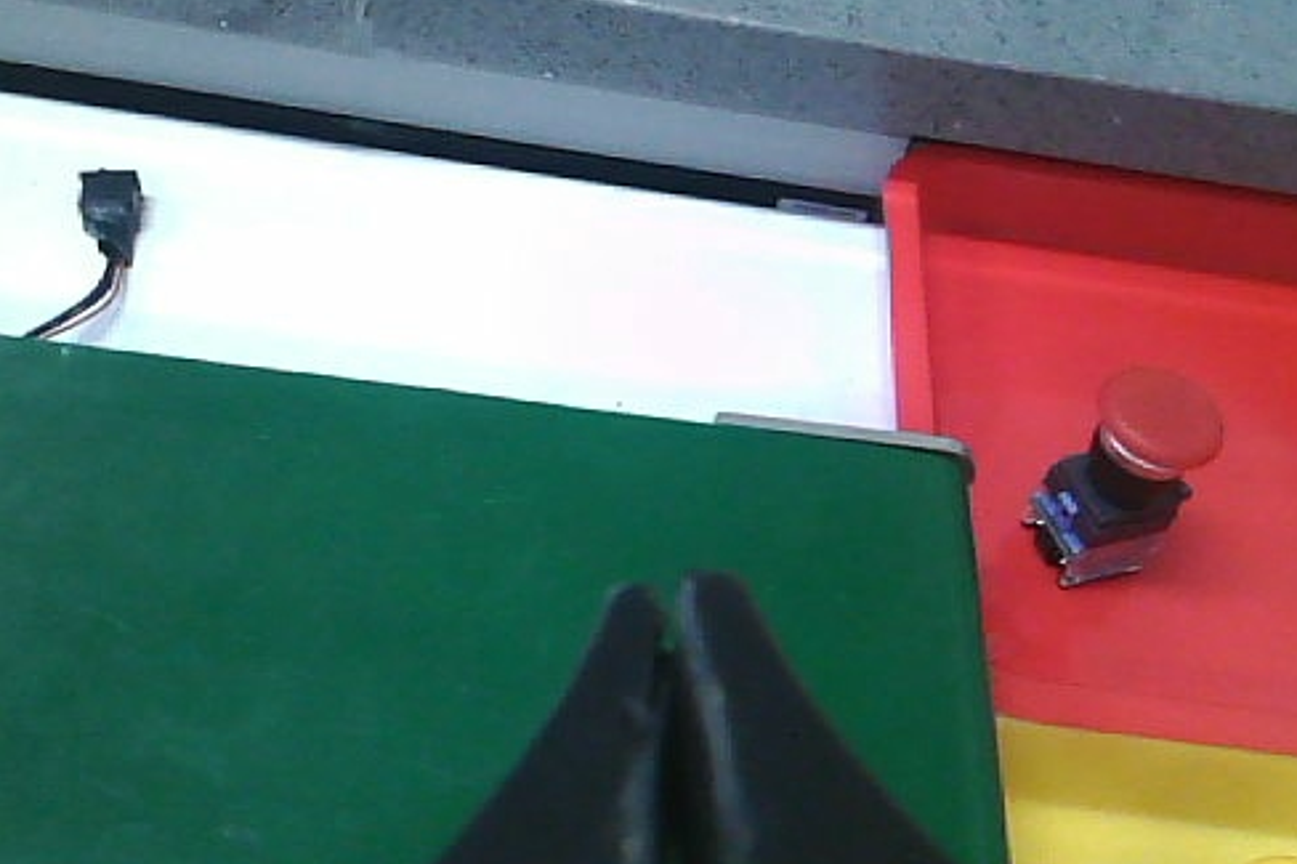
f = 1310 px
<question>If the fingers spread to 1 cm, is the red button too wide for them?
[A] No
[B] Yes</question>
<answer>[B]</answer>
<question>Ignoring left and right, is the yellow tray at pixel (1133, 828) up or down from the black connector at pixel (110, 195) in the picture?
[A] up
[B] down</question>
<answer>[B]</answer>
<question>To reach the black connector in this image, which way should the red button go vertically?
[A] down
[B] up</question>
<answer>[B]</answer>
<question>In the picture, is the yellow tray at pixel (1133, 828) further left or further right than the black connector?
[A] right
[B] left</question>
<answer>[A]</answer>
<question>The black connector is fixed in place; which horizontal direction should the red button be shifted to reach it?
[A] right
[B] left</question>
<answer>[B]</answer>
